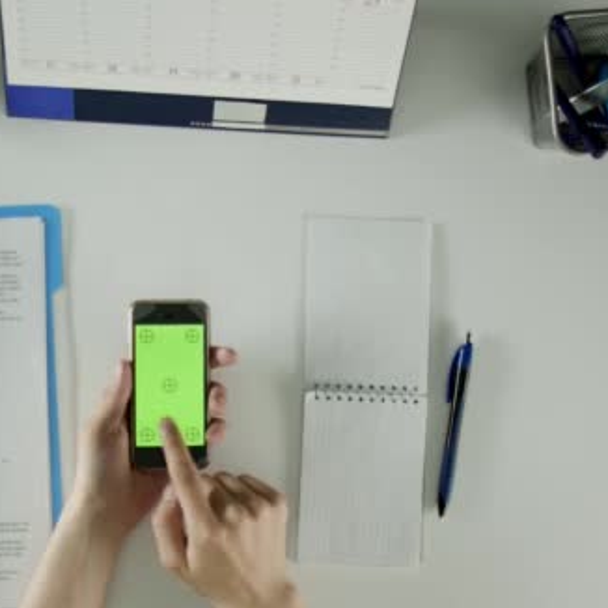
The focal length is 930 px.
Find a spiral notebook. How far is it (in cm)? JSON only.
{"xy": [366, 390], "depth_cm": 74.3}
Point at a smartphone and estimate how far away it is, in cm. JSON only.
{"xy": [168, 377], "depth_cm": 69.8}
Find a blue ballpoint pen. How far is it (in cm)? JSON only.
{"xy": [454, 420], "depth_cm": 73.7}
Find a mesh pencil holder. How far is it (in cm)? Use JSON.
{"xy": [599, 43], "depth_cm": 72.4}
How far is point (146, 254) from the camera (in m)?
0.745
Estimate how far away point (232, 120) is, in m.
0.731
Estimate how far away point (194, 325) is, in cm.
69.4
